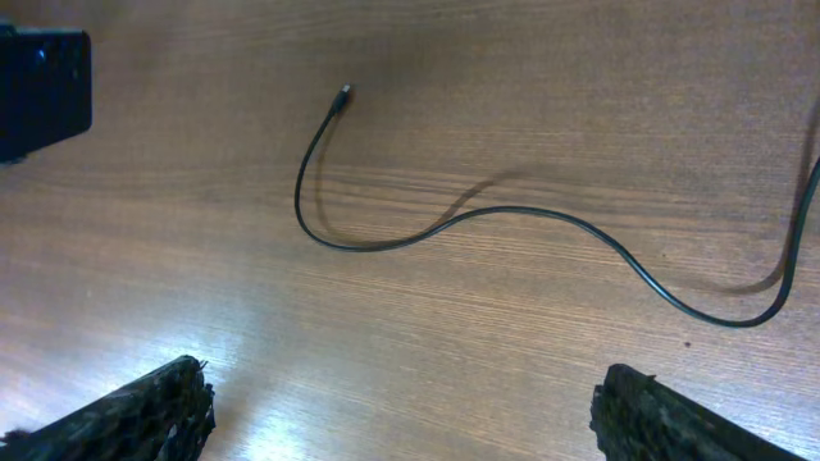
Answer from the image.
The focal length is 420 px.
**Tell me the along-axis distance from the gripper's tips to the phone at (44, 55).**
about 21.5cm

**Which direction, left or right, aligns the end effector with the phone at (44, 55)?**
left

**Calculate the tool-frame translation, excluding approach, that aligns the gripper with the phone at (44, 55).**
23.5cm to the left / 6.3cm up

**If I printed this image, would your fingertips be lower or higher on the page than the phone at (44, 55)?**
lower

